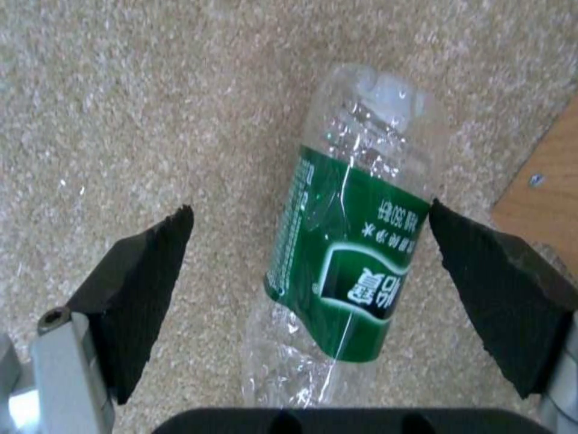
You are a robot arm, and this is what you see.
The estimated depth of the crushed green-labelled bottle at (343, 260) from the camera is 11.5 cm.
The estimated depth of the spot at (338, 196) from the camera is 11.5 cm.
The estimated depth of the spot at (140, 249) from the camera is 9.0 cm.
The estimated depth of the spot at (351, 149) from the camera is 11.5 cm.
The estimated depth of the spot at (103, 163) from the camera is 16.3 cm.
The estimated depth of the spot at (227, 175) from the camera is 16.9 cm.
